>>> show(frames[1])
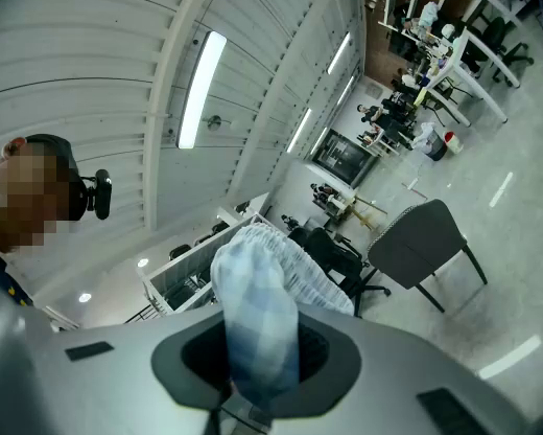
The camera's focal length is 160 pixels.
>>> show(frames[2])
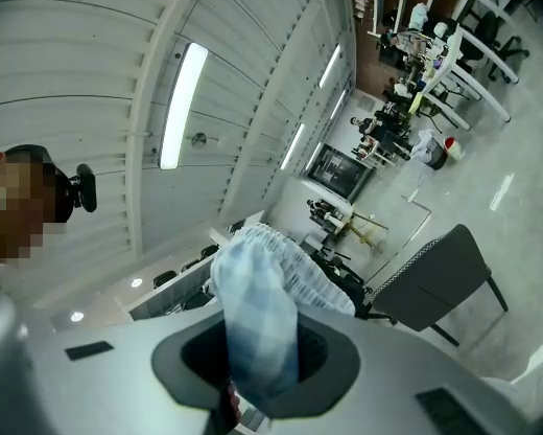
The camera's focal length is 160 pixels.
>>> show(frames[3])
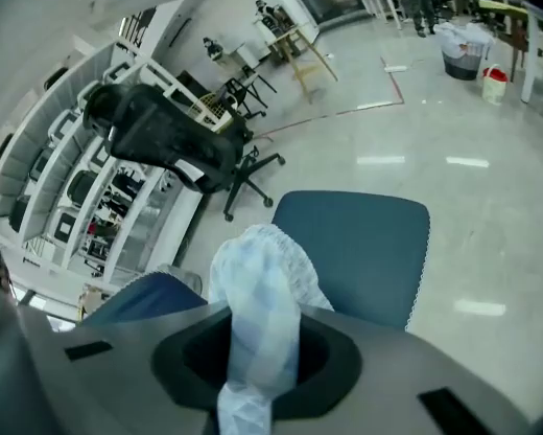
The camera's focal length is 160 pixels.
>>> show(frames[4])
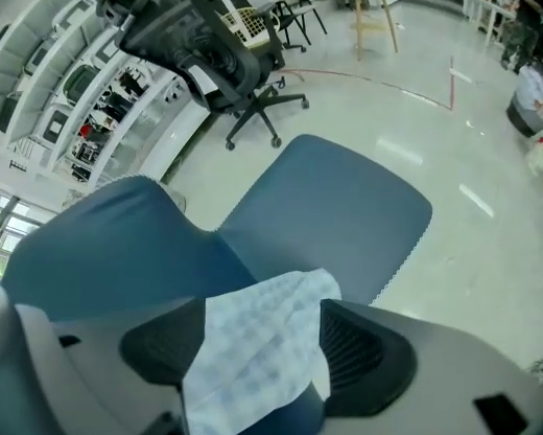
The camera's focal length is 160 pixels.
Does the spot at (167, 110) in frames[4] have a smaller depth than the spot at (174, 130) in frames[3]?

No.

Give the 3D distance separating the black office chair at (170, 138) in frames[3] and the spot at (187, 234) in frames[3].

1.25m.

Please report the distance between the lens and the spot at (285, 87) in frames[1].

2.66m.

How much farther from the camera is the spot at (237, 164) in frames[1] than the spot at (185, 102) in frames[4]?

1.71m.

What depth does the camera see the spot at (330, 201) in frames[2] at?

5.11m.

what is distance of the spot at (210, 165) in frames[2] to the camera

2.37m.

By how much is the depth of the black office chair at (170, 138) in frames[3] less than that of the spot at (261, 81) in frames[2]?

1.49m.

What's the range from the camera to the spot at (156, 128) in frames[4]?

1.41m.

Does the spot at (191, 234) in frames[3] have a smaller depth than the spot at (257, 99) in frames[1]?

Yes.

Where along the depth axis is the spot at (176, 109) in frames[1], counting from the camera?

1.40m.

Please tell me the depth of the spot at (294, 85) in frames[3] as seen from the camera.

1.87m.

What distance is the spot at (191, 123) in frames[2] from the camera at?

1.64m.

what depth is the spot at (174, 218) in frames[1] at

2.45m.

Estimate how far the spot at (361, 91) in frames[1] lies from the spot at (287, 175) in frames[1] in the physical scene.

4.04m.

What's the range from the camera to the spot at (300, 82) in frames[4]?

1.11m.

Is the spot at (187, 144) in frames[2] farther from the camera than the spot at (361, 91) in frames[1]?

No.

